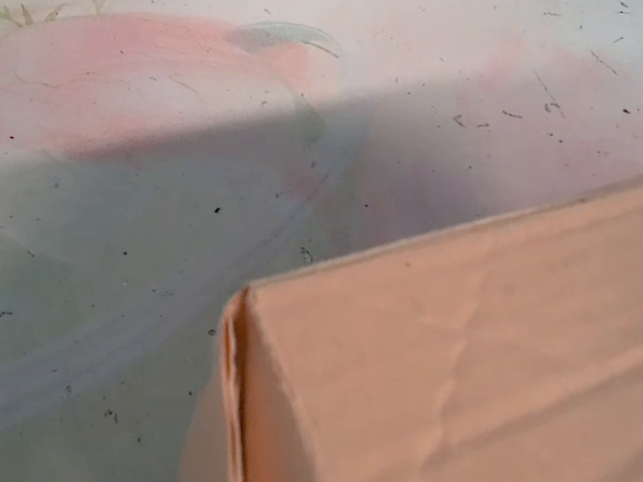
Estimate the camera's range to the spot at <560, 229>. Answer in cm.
10.3 cm.

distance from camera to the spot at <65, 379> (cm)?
18.2 cm.

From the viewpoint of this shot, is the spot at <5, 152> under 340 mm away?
Yes.

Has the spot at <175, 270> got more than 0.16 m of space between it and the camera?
Yes.

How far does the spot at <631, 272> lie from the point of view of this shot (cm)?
10.0 cm.

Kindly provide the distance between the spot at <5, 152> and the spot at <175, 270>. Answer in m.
0.080 m.

